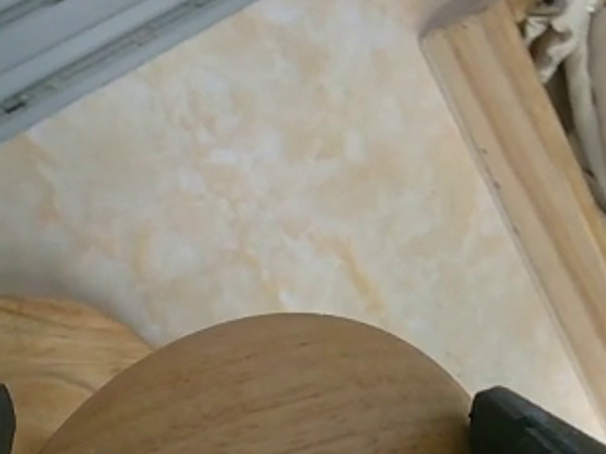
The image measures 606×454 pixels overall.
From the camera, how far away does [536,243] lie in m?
0.47

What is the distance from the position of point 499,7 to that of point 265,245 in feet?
0.56

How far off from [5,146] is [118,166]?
50 mm

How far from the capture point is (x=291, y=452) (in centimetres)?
12.1

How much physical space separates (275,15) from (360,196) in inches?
4.00

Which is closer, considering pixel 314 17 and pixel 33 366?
pixel 33 366

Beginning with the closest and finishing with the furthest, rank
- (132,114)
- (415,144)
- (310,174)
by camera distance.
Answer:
1. (132,114)
2. (310,174)
3. (415,144)

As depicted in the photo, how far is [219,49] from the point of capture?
1.267ft

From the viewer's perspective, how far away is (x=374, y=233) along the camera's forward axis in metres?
0.43

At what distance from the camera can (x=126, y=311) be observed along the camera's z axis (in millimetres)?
342

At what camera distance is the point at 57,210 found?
0.33 meters

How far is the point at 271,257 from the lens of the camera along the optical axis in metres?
0.39

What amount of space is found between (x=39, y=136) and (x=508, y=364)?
0.970ft

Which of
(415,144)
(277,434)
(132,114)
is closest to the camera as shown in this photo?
(277,434)

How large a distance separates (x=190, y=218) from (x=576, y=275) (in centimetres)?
23.4

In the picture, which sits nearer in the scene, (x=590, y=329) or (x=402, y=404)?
(x=402, y=404)

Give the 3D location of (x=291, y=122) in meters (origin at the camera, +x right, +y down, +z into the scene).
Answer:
(-0.006, -0.052, 0.405)

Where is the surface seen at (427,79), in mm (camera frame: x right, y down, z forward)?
(69, -81, 460)

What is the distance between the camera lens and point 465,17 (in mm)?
434

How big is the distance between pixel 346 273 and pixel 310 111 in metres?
0.08

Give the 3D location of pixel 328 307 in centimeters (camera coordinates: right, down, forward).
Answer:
(1.2, 4.2, 40.3)

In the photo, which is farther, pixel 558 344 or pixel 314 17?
pixel 558 344

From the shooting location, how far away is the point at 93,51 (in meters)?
0.35
